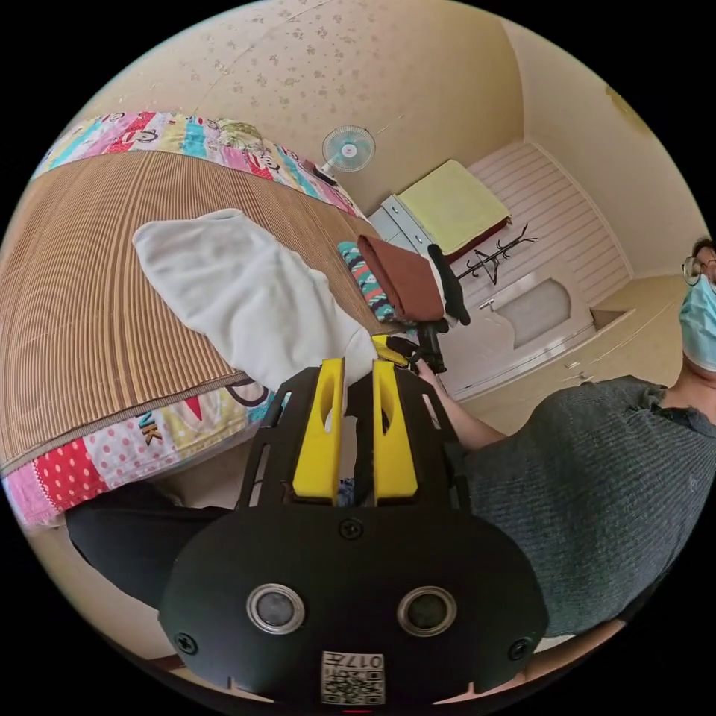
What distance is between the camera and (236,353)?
30.1cm

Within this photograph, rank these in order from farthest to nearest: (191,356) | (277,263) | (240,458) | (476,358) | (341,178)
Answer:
(476,358)
(341,178)
(240,458)
(277,263)
(191,356)

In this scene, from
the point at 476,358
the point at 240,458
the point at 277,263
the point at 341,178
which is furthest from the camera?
the point at 476,358

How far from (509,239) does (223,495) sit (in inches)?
134.25

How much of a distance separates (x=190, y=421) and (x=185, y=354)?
9.8 cm

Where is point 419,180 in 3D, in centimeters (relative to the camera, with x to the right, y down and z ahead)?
(72.7, -228.1, 193.8)

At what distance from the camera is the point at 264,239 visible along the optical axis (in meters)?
0.42

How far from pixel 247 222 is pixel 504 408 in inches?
66.80

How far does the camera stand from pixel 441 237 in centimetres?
200.4

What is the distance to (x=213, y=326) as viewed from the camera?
0.928ft

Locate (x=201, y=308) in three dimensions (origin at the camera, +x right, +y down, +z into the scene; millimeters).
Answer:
(-255, -92, 275)

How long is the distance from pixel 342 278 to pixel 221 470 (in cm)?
90.7

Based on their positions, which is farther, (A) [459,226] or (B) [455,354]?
(B) [455,354]

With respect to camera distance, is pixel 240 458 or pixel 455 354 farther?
pixel 455 354

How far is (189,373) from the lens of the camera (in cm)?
24.4

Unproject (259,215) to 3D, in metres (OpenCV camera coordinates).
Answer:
(-0.309, -0.457, 0.502)

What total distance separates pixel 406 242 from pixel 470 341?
146.5 cm

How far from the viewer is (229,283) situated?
1.081ft

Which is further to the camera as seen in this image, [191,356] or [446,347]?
[446,347]

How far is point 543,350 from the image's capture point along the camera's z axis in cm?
205.6

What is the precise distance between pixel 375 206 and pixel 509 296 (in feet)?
6.47

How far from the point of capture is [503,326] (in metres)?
2.27

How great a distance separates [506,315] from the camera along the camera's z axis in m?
2.23
